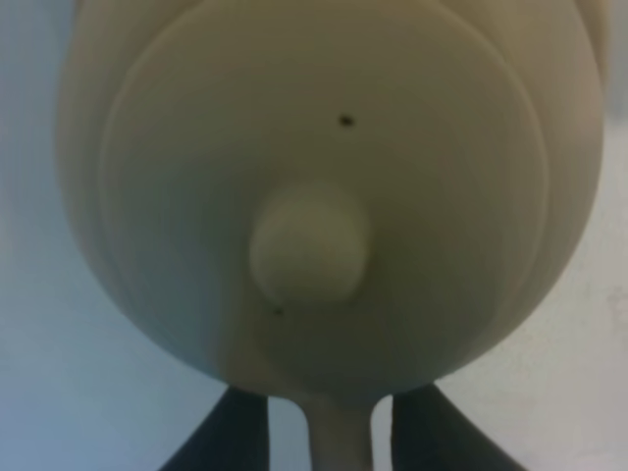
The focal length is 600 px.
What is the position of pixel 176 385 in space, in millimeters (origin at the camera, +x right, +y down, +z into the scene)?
(-44, 49, 193)

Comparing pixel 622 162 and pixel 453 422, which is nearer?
pixel 453 422

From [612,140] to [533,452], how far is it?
0.10m

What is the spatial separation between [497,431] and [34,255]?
149mm

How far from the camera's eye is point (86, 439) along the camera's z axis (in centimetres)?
21.0

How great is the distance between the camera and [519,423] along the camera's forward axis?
18.3 cm

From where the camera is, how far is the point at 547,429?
0.18 metres

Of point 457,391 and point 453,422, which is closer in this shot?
point 453,422

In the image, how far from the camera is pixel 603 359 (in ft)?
0.55

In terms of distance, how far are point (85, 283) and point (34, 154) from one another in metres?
0.04

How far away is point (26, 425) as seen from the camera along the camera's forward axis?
21.0 centimetres

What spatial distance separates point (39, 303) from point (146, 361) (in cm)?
3.7

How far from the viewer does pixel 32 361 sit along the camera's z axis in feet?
0.64

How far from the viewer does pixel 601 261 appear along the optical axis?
0.15 meters

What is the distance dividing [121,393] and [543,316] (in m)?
0.13

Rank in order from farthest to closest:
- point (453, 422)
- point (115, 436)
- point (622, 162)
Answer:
point (115, 436)
point (622, 162)
point (453, 422)

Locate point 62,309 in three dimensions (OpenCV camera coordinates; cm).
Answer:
(-7.6, 2.3, 18.3)

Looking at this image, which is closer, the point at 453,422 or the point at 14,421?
the point at 453,422

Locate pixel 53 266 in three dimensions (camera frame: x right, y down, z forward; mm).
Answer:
(-76, 10, 176)

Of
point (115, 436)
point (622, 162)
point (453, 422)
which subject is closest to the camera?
point (453, 422)

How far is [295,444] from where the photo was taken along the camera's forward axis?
0.646 feet

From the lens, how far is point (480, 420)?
184mm

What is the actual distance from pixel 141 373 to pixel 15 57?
100mm
